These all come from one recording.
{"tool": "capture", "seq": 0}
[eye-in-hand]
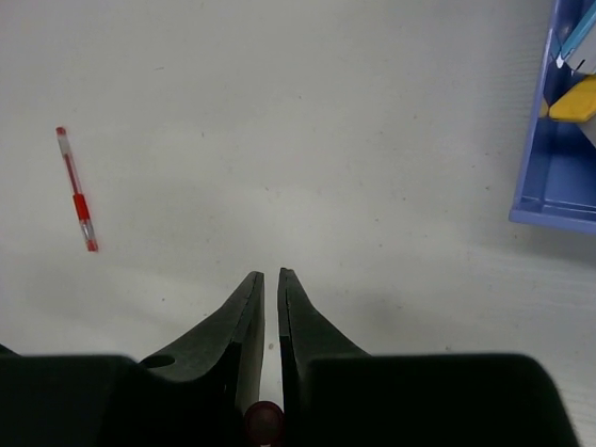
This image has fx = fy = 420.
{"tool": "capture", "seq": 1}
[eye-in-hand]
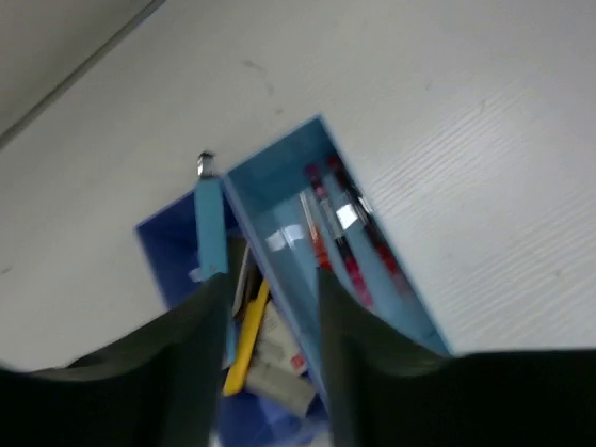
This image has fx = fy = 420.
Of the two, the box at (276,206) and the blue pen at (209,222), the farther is the box.
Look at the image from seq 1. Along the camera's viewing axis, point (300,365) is 12 inches out.
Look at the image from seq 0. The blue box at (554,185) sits 8 inches from the camera.
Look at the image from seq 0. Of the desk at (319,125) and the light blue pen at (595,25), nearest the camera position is the light blue pen.
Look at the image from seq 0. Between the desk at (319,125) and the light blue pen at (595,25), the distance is 6 inches.
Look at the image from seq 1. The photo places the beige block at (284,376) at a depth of 11 inches.
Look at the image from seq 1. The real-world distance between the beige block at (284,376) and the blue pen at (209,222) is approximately 4 inches.
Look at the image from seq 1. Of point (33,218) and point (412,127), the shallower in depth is point (412,127).
